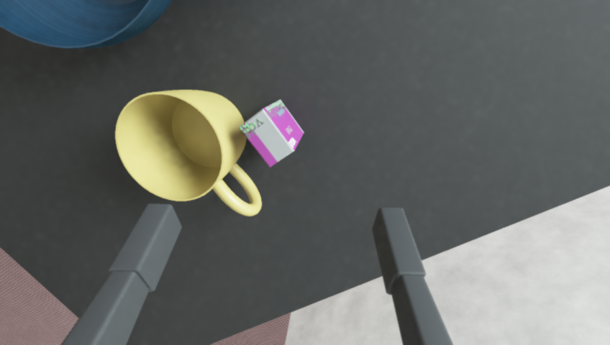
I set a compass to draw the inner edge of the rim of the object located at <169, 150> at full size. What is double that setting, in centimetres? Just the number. 7.7
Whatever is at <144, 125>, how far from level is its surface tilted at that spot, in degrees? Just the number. 87
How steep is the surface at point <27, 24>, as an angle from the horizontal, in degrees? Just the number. 74
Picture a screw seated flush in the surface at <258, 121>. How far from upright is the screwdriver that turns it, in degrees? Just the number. 0
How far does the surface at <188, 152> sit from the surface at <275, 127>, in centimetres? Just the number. 12.0
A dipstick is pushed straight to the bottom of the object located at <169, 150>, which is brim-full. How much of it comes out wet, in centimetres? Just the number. 6.2
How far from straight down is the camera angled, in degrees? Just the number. 22
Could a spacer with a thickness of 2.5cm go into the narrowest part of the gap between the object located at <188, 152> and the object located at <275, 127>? no
